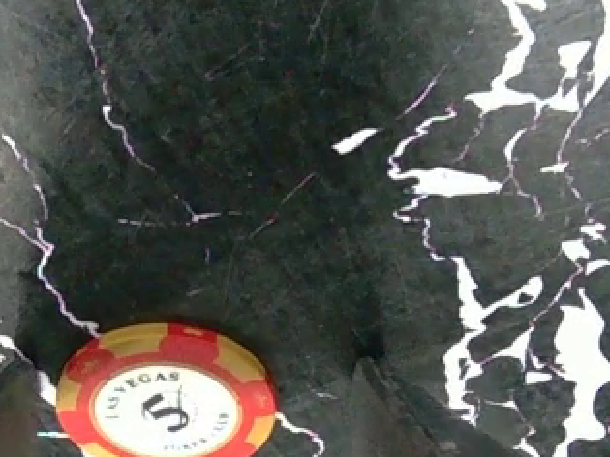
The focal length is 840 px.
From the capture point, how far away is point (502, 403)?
15.8 cm

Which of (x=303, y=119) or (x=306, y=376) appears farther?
(x=306, y=376)

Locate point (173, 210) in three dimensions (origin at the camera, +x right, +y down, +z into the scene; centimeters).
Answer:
(-2.0, -0.3, 12.6)

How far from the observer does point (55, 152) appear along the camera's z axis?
0.118 metres

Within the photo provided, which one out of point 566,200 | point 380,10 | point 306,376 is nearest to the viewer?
point 380,10

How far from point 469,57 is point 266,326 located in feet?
0.183

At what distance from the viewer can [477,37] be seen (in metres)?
0.112

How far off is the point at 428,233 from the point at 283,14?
0.139 ft

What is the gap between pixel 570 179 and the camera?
0.416 feet

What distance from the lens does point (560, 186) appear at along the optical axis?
0.128 metres

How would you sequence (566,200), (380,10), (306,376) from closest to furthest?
(380,10)
(566,200)
(306,376)

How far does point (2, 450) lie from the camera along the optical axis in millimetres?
108

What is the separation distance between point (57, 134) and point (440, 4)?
5.4cm

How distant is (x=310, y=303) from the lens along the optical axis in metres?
0.139

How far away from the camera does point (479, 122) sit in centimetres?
12.0

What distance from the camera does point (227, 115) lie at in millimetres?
116

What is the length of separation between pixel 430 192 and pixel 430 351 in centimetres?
3.4

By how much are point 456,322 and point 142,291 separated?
0.053 meters

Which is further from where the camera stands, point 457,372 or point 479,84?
point 457,372

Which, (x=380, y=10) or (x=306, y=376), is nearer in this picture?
(x=380, y=10)

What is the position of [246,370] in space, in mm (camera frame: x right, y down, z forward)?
(-10, 25, 144)

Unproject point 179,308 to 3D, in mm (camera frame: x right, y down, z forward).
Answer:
(-21, 13, 138)

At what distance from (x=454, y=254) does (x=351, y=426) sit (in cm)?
3.3
